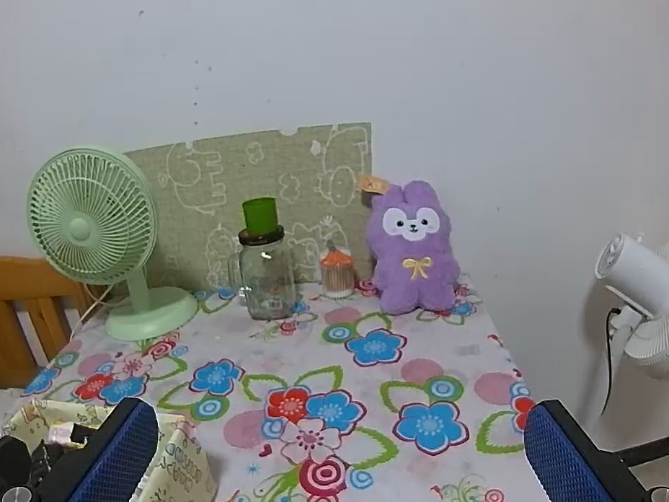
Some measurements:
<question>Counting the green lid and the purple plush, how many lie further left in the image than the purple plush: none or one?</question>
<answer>One</answer>
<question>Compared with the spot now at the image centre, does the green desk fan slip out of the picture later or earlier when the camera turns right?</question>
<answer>Earlier</answer>
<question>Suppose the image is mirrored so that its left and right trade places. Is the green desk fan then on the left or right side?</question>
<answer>Right</answer>
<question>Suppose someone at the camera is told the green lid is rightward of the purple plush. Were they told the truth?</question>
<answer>No</answer>
